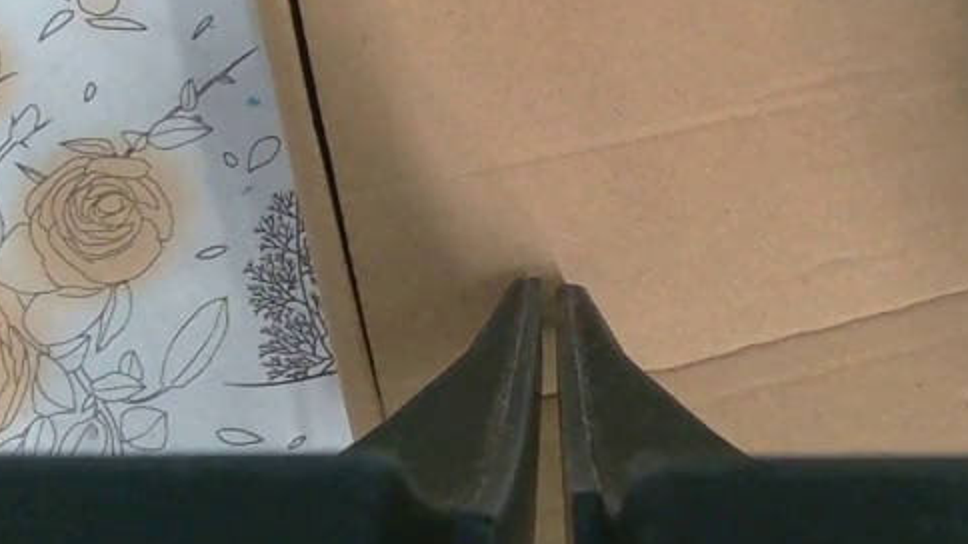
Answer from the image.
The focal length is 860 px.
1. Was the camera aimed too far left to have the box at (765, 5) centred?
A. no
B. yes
B.
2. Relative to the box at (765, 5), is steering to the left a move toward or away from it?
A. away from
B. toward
A.
